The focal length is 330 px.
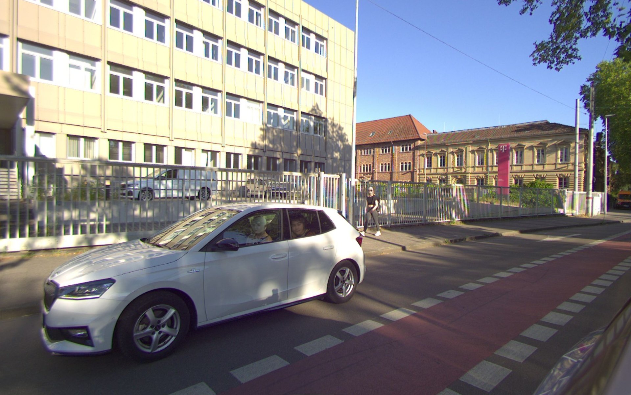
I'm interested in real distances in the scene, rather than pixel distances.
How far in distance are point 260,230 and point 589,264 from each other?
7.50 metres

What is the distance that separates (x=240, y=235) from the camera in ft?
16.0

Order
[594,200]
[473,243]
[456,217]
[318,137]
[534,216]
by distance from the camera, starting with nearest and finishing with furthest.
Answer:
[473,243] < [456,217] < [534,216] < [594,200] < [318,137]

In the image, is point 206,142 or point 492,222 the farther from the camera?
point 206,142

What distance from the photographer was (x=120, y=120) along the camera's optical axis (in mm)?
23568

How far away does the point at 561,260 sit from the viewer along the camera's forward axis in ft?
25.3

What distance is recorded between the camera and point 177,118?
26617 mm

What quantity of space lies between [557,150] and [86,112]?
55924 millimetres

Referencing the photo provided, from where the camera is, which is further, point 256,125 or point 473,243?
point 256,125

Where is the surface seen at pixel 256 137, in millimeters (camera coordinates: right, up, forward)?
(-5443, 5387, 32216)

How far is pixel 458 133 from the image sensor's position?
5932cm

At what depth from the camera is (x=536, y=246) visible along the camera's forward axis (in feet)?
33.3

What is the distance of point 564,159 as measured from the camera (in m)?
45.9

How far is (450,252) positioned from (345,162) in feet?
111

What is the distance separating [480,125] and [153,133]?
176ft

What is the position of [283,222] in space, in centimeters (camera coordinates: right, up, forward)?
(-36, -35, 417)

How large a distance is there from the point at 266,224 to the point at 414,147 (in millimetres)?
61793

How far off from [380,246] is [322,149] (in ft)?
100

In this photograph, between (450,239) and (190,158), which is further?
(190,158)

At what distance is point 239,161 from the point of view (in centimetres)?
3120

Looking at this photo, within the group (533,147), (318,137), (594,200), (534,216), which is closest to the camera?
(534,216)

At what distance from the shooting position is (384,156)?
66.4 meters

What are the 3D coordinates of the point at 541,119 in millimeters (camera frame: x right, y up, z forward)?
(36429, 11267, 51599)
